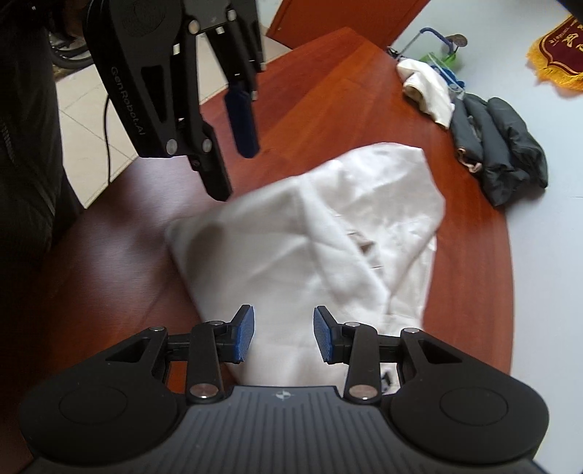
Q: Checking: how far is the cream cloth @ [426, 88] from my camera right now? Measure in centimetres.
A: 51.9 cm from the camera.
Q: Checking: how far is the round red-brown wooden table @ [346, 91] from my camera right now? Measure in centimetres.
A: 40.7 cm from the camera.
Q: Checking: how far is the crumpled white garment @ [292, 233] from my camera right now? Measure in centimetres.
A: 23.8 cm from the camera.
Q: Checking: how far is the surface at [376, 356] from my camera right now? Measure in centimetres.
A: 7.0 cm from the camera.
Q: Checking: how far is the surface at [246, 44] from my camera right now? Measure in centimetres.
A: 13.2 cm from the camera.
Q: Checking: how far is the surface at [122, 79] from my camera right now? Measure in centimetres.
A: 7.5 cm from the camera.
